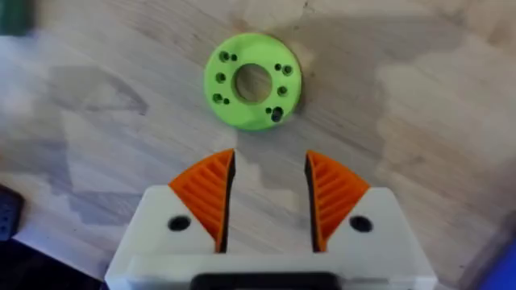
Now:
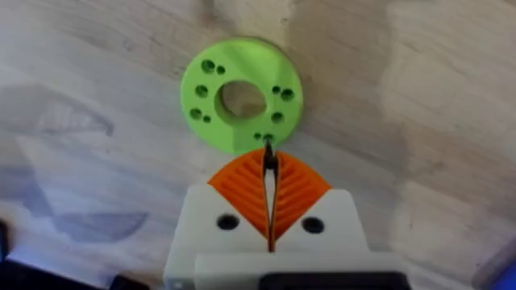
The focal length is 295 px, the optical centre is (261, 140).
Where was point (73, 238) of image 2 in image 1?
[84, 219]
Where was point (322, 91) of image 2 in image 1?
[323, 86]
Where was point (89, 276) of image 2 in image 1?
[88, 265]
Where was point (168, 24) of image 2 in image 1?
[209, 25]
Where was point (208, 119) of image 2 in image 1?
[230, 100]
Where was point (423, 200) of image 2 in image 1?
[407, 193]
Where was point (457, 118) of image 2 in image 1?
[431, 116]
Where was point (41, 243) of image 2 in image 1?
[51, 224]
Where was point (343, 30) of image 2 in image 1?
[340, 38]
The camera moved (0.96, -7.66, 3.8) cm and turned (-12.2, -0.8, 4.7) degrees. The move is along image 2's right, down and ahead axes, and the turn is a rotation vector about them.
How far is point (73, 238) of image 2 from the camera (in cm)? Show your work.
In image 1: (84, 219)
Lens distortion: small
Corrected for the turn = (84, 219) rotated by (12.2, 0.8, -4.7) degrees = (100, 167)
Disparity in y = 167 - 238 = -71 px
Pixels from centre = 167 - 140 = 27 px
Depth = (focal length × move down - pixels from centre × move ahead) / disparity = (295 × (-7.66) - 27 × 3.8) / (-71) = (-2259.7 - 102.6) / (-71) = -2362.3 / (-71) = 33.3 cm
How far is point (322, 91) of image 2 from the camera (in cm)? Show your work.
In image 1: (323, 86)
Lens distortion: small
Corrected for the turn = (323, 86) rotated by (12.2, 0.8, -4.7) degrees = (324, 12)
Disparity in y = 12 - 91 = -79 px
Pixels from centre = 12 - 140 = -128 px
Depth = (focal length × move down - pixels from centre × move ahead) / disparity = (295 × (-7.66) - (-128) × 3.8) / (-79) = (-2259.7 - (-486.4)) / (-79) = -1773.3 / (-79) = 22.4 cm
